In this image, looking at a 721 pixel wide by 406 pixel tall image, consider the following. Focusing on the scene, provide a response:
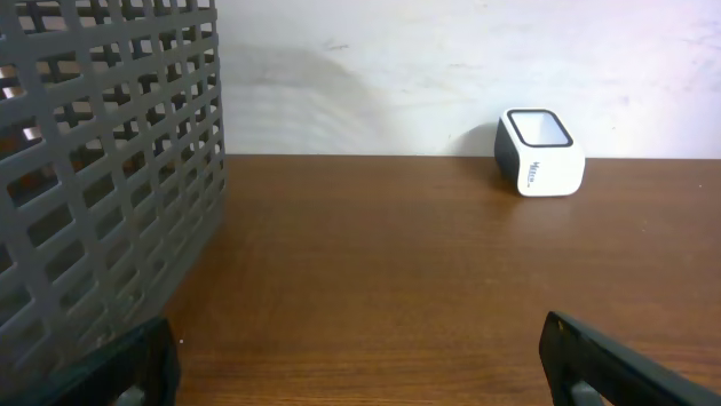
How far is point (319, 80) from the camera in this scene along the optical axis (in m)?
0.574

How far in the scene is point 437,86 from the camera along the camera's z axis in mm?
573

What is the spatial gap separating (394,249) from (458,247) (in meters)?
0.071

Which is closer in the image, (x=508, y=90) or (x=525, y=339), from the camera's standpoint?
(x=525, y=339)

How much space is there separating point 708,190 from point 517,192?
28.0cm

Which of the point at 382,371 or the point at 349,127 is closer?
the point at 382,371

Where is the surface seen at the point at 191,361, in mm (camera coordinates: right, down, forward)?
(-128, 120, 279)

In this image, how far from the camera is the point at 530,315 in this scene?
1.060 ft

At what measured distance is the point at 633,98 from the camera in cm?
57.6

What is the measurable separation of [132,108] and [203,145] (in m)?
0.109

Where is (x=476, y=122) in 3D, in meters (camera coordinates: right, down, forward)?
(0.188, -0.130, 0.600)

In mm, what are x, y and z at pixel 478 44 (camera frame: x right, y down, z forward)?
(174, -234, 543)

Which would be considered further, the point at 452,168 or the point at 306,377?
the point at 452,168

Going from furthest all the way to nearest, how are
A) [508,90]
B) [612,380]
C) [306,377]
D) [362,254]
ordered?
[508,90], [362,254], [306,377], [612,380]

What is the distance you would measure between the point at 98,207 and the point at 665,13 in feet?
2.327

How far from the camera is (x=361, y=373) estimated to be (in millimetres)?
273

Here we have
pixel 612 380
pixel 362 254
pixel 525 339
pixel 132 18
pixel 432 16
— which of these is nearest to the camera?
pixel 612 380

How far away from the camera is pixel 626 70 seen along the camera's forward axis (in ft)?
1.822

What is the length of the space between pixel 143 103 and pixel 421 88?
1.393 ft

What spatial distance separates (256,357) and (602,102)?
614mm

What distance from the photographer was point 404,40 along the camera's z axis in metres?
0.543

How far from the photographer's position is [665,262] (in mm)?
386

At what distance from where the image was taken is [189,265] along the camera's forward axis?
35.7cm
